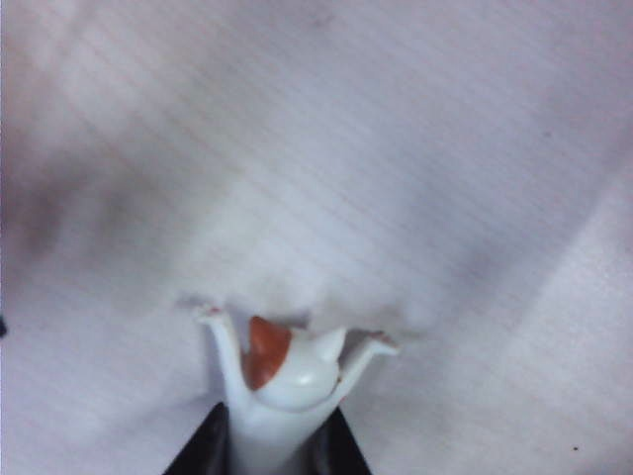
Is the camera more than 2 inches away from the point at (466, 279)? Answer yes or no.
yes
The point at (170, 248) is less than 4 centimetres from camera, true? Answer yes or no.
no
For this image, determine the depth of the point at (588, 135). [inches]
Depth: 3.6 inches.
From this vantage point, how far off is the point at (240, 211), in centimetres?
Estimated at 9.8 centimetres.
